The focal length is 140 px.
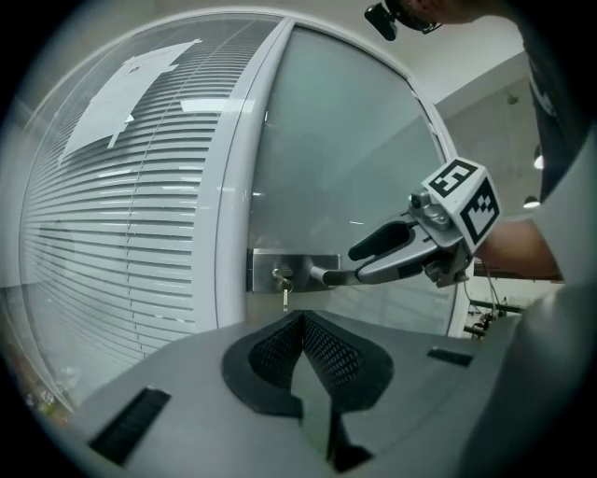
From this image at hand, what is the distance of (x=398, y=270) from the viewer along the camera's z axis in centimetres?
14.5

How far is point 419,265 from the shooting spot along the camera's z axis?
13.9cm

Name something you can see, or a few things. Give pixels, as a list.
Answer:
- key (285, 293)
- lock plate (307, 263)

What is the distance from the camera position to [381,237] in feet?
0.67
